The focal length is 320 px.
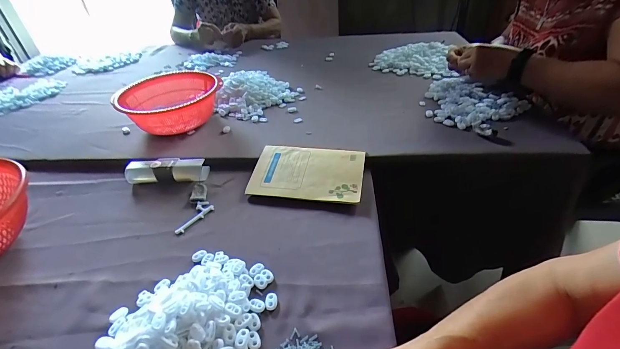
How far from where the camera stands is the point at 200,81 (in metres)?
0.850

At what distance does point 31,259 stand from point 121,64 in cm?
102.6

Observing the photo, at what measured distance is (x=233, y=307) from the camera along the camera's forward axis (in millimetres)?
392

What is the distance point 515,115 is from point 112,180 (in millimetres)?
896

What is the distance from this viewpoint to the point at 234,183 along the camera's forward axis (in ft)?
2.033

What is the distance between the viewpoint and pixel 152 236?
20.86 inches

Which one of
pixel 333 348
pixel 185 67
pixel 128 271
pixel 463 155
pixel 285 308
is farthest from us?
pixel 185 67

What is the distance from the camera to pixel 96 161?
0.702 metres

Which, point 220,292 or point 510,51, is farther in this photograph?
point 510,51

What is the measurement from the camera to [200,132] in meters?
0.754

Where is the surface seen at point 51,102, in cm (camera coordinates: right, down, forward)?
(-84.2, -23.5, 102.8)

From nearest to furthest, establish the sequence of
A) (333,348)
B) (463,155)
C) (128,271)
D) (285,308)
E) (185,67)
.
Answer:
(333,348) < (285,308) < (128,271) < (463,155) < (185,67)

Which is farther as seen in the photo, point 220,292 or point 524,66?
point 524,66

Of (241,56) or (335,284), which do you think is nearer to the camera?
(335,284)

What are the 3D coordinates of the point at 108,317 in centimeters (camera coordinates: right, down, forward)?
(-26.6, 18.9, 41.7)

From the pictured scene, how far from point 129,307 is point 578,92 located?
926mm

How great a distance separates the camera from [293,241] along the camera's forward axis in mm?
499

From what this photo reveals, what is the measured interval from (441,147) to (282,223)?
35.6 cm

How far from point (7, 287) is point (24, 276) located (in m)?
0.022

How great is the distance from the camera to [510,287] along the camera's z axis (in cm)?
33.2

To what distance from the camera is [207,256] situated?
47.7cm

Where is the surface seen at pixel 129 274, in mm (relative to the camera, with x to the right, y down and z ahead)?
(-269, 149, 471)

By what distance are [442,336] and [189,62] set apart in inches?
48.85
